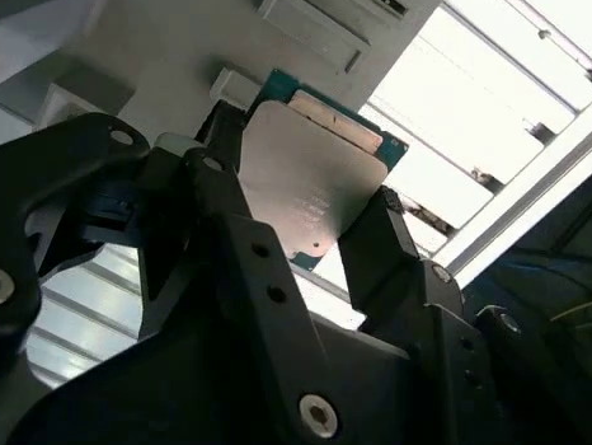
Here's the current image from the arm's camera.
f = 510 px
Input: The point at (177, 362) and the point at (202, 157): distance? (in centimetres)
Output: 5.5 centimetres
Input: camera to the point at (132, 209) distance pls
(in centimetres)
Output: 10.5 centimetres
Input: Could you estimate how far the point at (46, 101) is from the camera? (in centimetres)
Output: 22.5 centimetres
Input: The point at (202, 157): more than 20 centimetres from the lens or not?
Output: no
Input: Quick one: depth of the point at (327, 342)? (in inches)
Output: 3.4 inches
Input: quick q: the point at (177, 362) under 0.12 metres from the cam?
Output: yes
